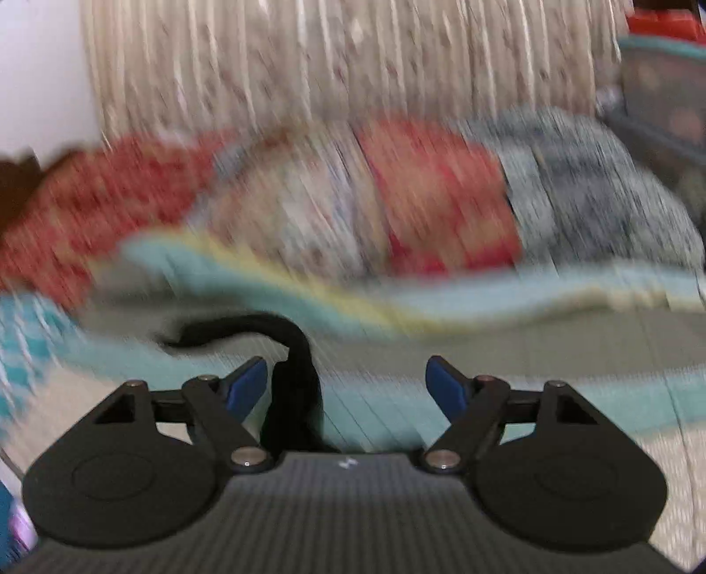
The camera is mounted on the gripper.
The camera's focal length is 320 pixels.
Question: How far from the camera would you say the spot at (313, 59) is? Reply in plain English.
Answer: 857mm from the camera.

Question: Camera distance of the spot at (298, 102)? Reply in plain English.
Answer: 950mm from the camera.

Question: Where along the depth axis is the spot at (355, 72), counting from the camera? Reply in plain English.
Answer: The camera is 879mm from the spot at (355, 72).

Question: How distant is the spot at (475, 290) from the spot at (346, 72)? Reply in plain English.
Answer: Looks like 829mm.

